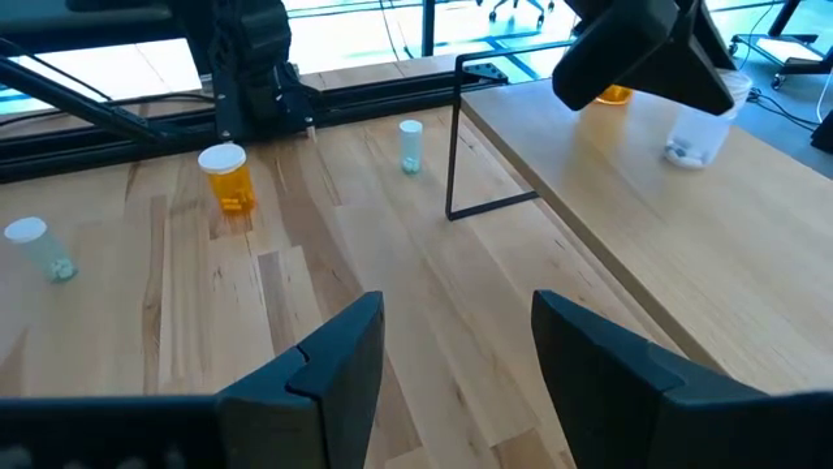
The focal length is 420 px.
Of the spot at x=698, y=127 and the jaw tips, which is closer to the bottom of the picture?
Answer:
The jaw tips are nearer the bottom of the picture than the spot at x=698, y=127.
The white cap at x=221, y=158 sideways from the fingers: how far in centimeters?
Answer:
Just about 22.1 cm left.
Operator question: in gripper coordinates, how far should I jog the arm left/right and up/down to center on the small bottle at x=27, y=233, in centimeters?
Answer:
It's 35.1 cm left and 6.7 cm down in the gripper's frame.
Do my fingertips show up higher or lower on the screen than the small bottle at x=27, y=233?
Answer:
In the 2D image, the fingertips appear lower than the small bottle at x=27, y=233.
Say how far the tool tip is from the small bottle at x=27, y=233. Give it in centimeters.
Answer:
42.8 cm, roughly.
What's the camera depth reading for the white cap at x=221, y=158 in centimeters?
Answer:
Close to 42.8 cm.
